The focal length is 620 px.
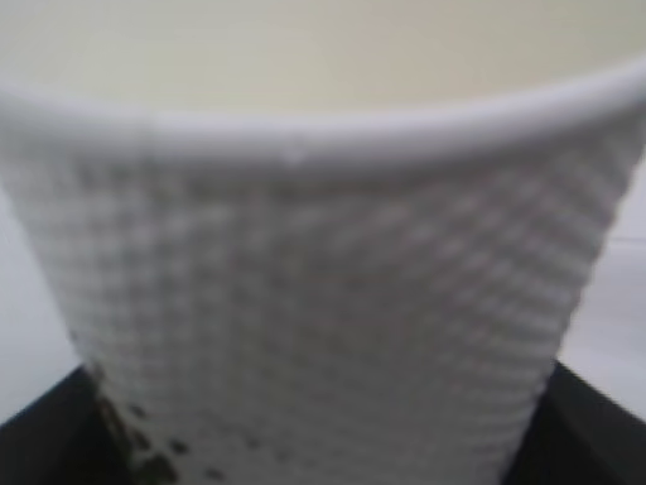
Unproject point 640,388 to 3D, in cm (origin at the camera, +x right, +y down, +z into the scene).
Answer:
(15.6, 7.1, 31.6)

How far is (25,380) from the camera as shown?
333mm

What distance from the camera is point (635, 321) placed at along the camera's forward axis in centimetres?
35.7

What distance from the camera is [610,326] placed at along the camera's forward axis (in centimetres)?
35.4

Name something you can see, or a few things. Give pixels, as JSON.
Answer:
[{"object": "cup", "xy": [321, 288]}]

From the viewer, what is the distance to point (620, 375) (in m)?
0.323

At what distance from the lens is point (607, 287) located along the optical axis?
0.383 m

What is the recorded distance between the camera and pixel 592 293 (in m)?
0.378

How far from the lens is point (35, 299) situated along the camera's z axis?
1.275 ft

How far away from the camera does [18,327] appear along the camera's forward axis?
14.55 inches
